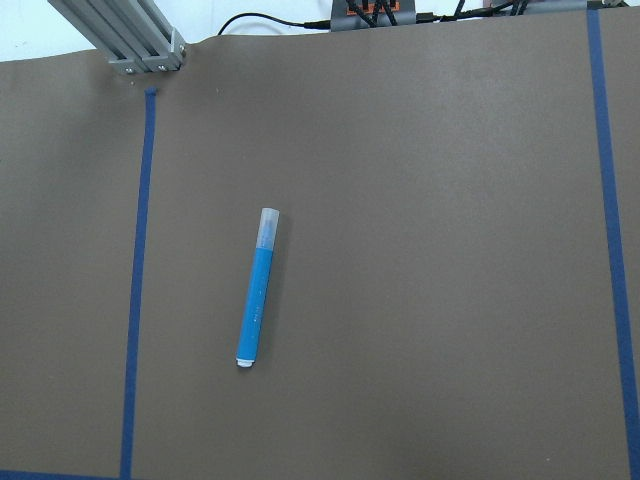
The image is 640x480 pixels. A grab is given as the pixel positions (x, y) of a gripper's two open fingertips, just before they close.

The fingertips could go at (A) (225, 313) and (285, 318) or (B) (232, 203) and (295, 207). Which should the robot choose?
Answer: A

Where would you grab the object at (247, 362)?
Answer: [[239, 283], [280, 289]]

